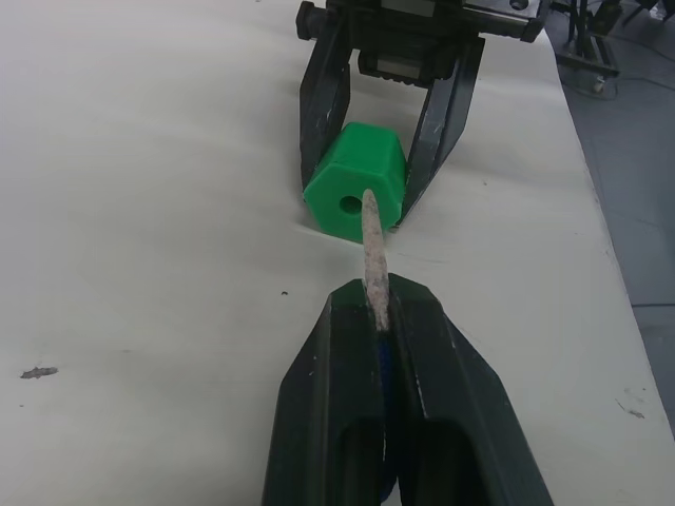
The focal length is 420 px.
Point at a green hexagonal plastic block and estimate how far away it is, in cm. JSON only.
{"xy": [364, 158], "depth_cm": 14.1}
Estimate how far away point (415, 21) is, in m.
0.159
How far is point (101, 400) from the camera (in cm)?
10.8
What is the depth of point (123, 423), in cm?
10.5
